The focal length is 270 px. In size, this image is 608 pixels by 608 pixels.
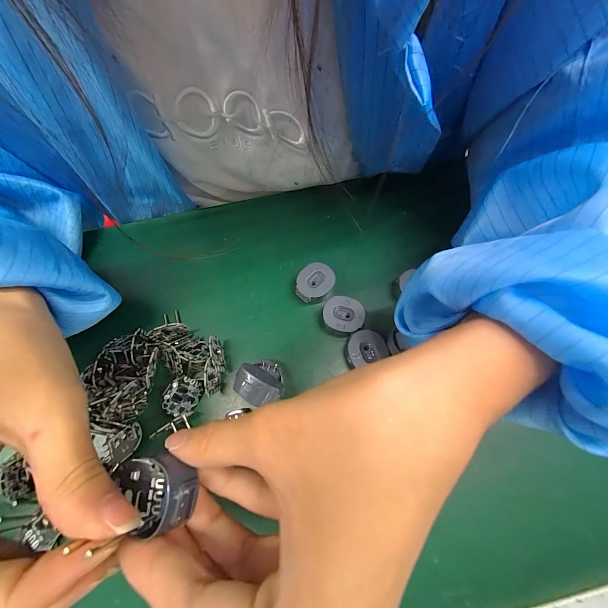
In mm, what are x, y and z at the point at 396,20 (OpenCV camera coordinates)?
(32, -99, 93)

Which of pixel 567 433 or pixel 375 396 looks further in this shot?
pixel 567 433

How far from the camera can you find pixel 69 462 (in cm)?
9.2

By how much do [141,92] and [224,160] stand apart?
0.200ft

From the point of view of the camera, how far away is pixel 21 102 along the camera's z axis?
0.513 ft

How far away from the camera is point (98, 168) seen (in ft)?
0.602

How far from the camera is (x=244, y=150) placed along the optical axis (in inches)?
7.70

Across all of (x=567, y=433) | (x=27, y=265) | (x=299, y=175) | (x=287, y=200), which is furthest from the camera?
(x=287, y=200)

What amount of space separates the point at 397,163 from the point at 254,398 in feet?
0.611

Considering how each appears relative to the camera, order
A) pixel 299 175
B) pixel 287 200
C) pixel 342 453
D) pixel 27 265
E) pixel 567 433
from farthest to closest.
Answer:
pixel 287 200 → pixel 299 175 → pixel 27 265 → pixel 567 433 → pixel 342 453

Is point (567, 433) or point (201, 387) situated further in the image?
point (201, 387)

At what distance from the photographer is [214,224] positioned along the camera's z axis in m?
0.229

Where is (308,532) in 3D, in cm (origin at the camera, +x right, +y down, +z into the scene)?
(0.1, 6.0, 6.9)

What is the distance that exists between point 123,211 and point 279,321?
0.545 ft

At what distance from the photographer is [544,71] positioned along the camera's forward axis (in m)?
0.113

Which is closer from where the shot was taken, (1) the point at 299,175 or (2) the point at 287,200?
(1) the point at 299,175

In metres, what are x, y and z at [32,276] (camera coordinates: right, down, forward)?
(-0.128, -0.013, 0.126)

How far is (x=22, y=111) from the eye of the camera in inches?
6.31

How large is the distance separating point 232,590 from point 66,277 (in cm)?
15.3

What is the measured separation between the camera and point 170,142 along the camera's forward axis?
0.595 ft

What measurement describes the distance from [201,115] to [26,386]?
171 millimetres

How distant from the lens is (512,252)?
0.089 meters

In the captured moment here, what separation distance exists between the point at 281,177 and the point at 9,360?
0.624ft
